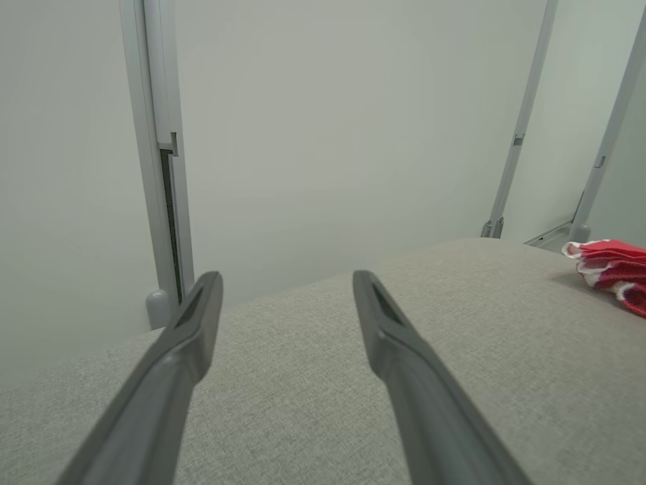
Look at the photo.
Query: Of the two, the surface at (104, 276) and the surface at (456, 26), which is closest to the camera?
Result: surface at (104, 276)
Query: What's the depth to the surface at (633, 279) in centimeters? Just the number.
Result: 35
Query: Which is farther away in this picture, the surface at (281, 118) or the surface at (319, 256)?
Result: surface at (319, 256)
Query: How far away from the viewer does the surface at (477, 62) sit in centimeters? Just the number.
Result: 83
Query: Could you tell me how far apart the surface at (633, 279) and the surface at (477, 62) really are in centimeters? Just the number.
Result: 68
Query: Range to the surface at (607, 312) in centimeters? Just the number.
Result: 35
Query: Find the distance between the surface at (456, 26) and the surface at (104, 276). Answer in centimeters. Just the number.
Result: 87
